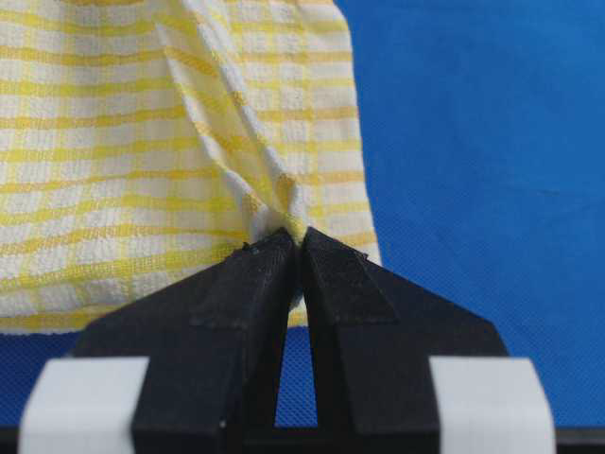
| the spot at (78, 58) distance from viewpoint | 21.8 cm |
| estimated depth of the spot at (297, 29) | 24.1 cm |
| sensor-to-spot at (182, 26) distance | 21.0 cm |
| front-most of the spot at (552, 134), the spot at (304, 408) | the spot at (304, 408) |
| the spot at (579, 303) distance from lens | 22.7 cm |
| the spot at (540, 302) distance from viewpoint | 22.5 cm |
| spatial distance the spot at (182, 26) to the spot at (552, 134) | 15.6 cm |
